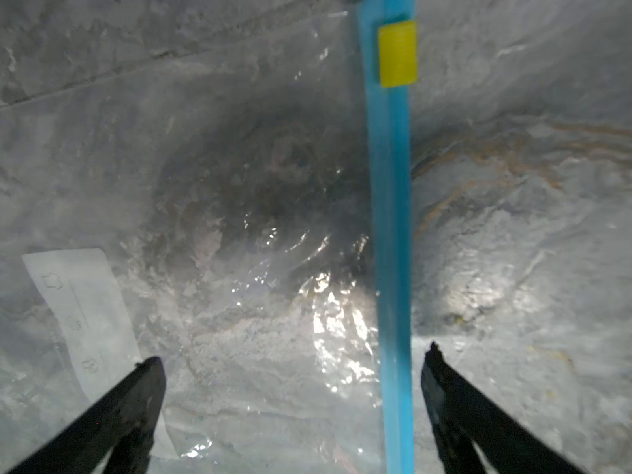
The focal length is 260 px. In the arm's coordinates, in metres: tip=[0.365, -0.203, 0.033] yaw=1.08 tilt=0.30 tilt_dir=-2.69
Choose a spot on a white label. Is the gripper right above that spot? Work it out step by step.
White label: at (85, 320)
Going straight down, the gripper lands at: (305, 328)
Error right in the image: about -0.124 m
Error up in the image: about -0.015 m (measured in the arm's xy plane; from this camera angle, the point appears above the landing spot)
Image right, in the arm's axes = (cos(yaw), sin(yaw)) = (cos(1.08), sin(1.08)) = (0.471, 0.882)
Image up, in the arm's axes = (-sin(yaw), cos(yaw)) = (-0.882, 0.471)
Move = error right * image right + error up * image up = -0.124 * (0.471, 0.882) + (-0.015) * (-0.882, 0.471) = (-0.045, -0.116) m
New position = tip + move = (0.365, -0.203) + (-0.045, -0.116) = (0.320, -0.319) m
Distance to move = sqrt((-0.045)^2 + (-0.116)^2) = 0.124 m
Lined up (within 0.02 m)? 0.124 >= 0.02, so no
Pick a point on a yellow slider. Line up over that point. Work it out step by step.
Yellow slider: at (397, 53)
Going straight down, the gripper lands at: (305, 328)
Error right in the image: about 0.027 m
Error up in the image: about 0.097 m
Image right, in the arm's axes = (cos(yaw), sin(yaw)) = (cos(1.08), sin(1.08)) = (0.471, 0.882)
Image up, in the arm's axes = (-sin(yaw), cos(yaw)) = (-0.882, 0.471)
Move = error right * image right + error up * image up = 0.027 * (0.471, 0.882) + 0.097 * (-0.882, 0.471) = (-0.073, 0.070) m
New position = tip + move = (0.365, -0.203) + (-0.073, 0.070) = (0.292, -0.133) m
Distance to move = sqrt((-0.073)^2 + 0.070^2) = 0.101 m
Lined up already (within 0.02 m)? 0.101 >= 0.02, so no
